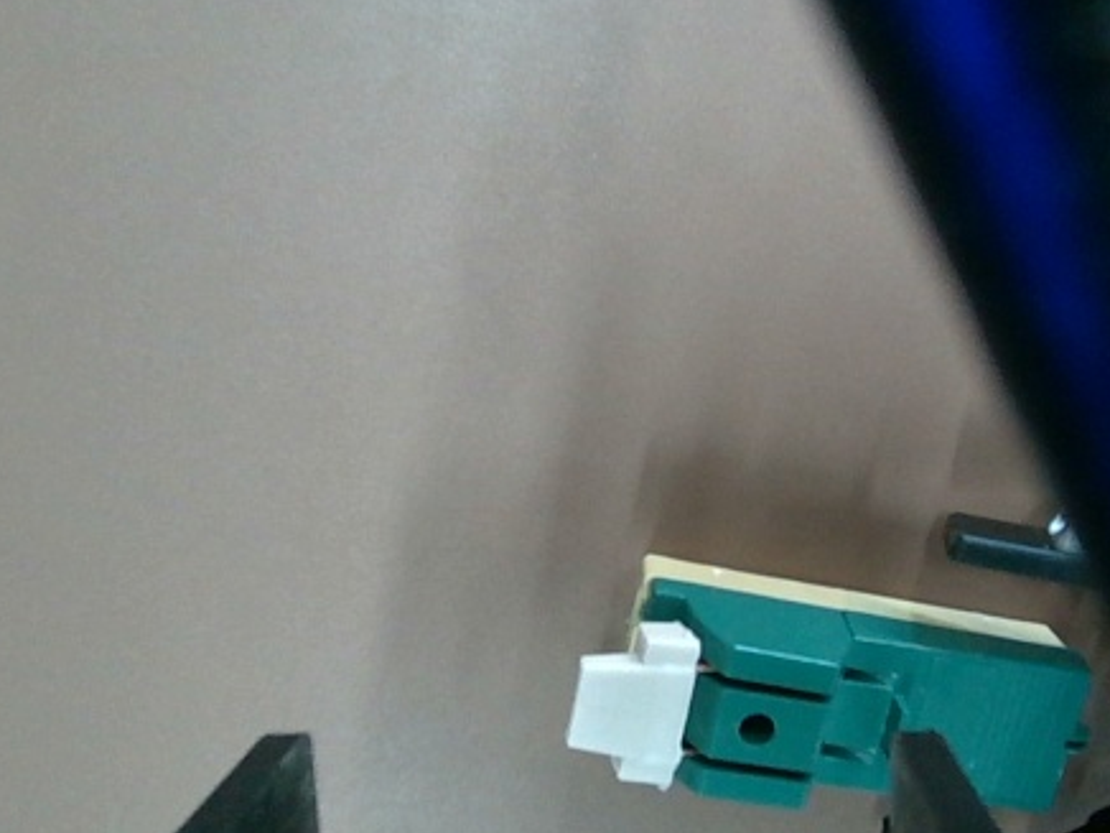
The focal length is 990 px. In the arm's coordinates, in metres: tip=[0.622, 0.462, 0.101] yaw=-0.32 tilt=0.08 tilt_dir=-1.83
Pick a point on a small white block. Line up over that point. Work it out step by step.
Small white block: at (630, 704)
Going straight down, the gripper lands at: (622, 543)
Gap right in the image ≈ 0.003 m
Gap up in the image ≈ -0.022 m
Image right, in the arm's axes = (cos(yaw), sin(yaw)) = (cos(-0.32), sin(-0.32)) = (0.949, -0.315)
Image up, in the arm's axes = (-sin(yaw), cos(yaw)) = (0.315, 0.949)
Move = gap right × image right + gap up × image up = 0.003 × (0.949, -0.315) + (-0.022) × (0.315, 0.949) = (-0.004, -0.022) m
Goal = tip + move = (0.622, 0.462) + (-0.004, -0.022) = (0.618, 0.440) m
Length of the move = √((-0.004)² + (-0.022)²) = 0.022 m
Lined up before moving (within 0.02 m)? 0.022 ≥ 0.02, so no
